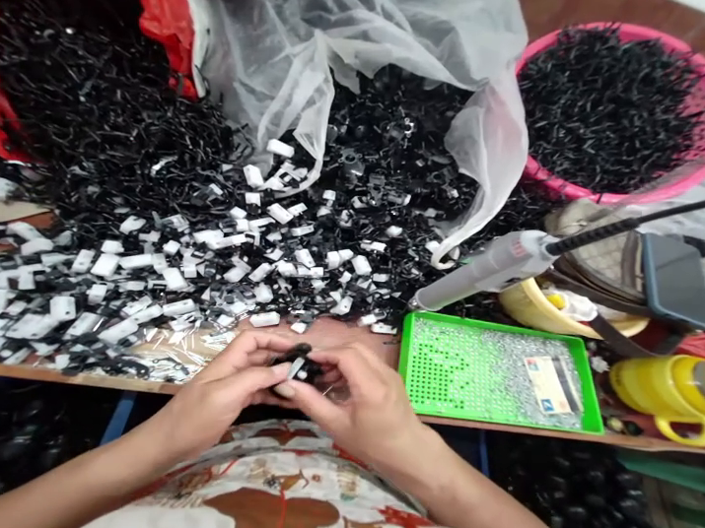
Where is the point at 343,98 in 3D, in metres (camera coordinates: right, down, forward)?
(-0.013, -0.315, 0.472)

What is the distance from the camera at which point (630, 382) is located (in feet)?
1.31

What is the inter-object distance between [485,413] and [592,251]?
0.960 ft

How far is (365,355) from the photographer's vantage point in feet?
0.81

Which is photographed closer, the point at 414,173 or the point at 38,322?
the point at 38,322

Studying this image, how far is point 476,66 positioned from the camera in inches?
15.52

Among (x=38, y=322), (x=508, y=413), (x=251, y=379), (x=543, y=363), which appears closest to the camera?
(x=251, y=379)

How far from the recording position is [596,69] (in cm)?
45.5

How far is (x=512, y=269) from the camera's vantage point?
8.79 inches

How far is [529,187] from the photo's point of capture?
1.555 feet

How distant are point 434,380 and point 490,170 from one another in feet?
1.14

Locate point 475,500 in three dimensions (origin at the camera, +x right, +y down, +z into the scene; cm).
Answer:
(9.2, 23.4, 21.5)

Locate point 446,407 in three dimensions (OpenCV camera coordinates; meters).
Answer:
(0.110, 0.223, 0.348)

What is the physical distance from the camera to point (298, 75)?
38.2 centimetres

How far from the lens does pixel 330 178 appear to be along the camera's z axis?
412 millimetres

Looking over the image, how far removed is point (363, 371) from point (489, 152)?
37.1cm

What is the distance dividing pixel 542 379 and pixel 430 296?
226 millimetres

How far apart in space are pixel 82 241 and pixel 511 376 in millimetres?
556

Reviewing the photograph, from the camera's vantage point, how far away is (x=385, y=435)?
21.4 centimetres

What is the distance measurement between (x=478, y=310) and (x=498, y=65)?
1.324ft

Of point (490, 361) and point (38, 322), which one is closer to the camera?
point (38, 322)

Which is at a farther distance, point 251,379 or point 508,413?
point 508,413

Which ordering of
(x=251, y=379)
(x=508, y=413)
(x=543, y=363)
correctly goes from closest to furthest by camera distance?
(x=251, y=379), (x=508, y=413), (x=543, y=363)
